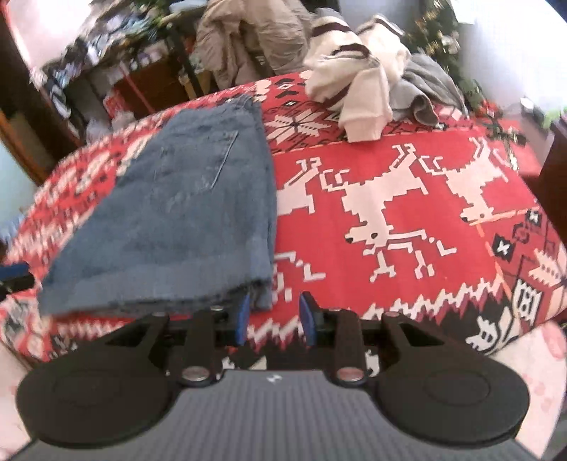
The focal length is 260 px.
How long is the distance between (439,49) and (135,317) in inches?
59.81

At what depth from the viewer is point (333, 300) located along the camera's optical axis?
18.4cm

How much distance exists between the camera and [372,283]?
18.4 centimetres

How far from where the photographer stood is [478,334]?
5.24 inches

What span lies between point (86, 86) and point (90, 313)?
2.568 metres

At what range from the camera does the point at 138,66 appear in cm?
141.4

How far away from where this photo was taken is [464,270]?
0.165m

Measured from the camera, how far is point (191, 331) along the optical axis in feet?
0.248

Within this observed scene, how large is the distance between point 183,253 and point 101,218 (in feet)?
0.548

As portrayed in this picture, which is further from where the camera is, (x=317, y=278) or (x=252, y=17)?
(x=252, y=17)

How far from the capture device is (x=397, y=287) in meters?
0.176

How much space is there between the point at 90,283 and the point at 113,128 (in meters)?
1.999

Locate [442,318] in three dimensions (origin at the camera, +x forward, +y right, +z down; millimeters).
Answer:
(151, 119, 60)

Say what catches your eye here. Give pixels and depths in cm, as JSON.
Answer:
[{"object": "grey garment", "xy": [425, 88], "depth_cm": 30.2}, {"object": "cream striped sweater", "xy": [354, 78], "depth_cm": 24.2}]

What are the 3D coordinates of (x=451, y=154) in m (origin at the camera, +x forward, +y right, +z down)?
(0.240, 0.204, -0.091)

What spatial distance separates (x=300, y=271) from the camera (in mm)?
207

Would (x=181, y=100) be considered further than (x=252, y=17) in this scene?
Yes

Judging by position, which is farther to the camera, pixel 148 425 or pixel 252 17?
pixel 252 17
